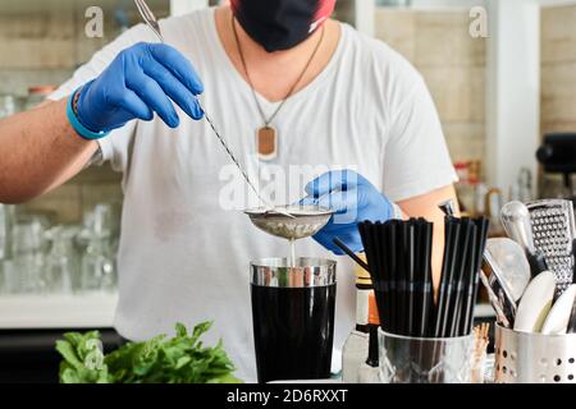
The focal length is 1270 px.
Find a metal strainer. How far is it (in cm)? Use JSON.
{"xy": [289, 224], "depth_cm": 146.3}
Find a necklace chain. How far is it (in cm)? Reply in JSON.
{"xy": [251, 83], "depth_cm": 182.6}
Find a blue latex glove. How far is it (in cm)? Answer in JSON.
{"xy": [141, 88], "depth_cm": 151.1}
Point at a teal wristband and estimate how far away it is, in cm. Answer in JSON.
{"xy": [80, 125], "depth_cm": 161.7}
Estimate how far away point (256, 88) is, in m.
1.826
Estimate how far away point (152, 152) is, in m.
1.818
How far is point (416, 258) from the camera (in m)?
1.189
